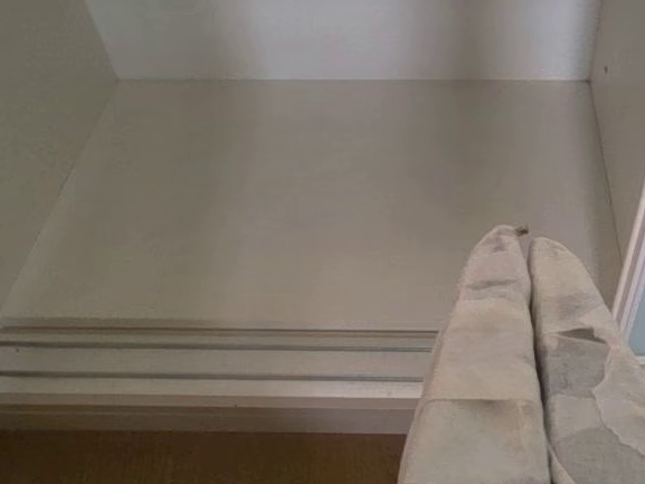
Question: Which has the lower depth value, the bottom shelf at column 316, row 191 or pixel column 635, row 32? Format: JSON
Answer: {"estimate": "pixel column 635, row 32"}

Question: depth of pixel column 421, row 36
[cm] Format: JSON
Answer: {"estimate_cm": 110.3}

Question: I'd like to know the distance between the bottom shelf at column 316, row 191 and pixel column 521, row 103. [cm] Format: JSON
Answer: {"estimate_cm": 34.5}

